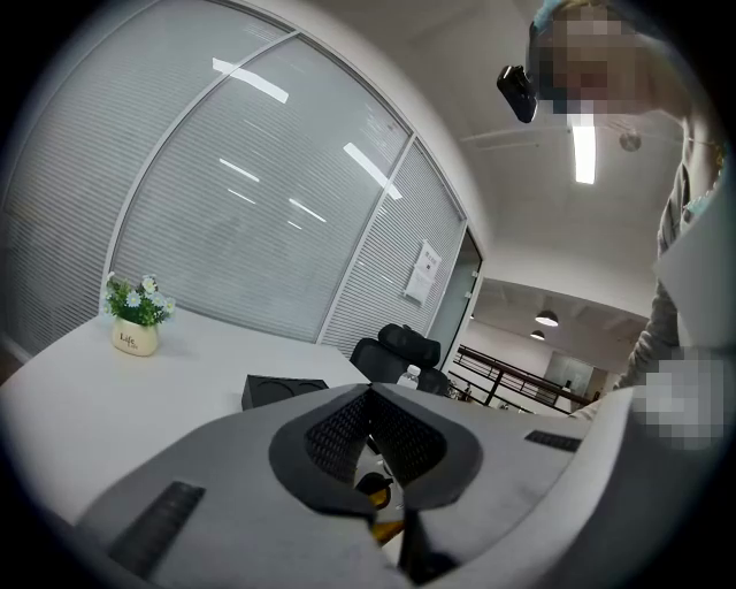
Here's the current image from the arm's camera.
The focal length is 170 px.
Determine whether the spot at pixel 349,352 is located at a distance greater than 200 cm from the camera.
no
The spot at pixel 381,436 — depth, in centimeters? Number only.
8.8
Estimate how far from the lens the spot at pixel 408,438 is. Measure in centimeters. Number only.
6.7
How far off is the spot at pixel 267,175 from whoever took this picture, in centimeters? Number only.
64.2
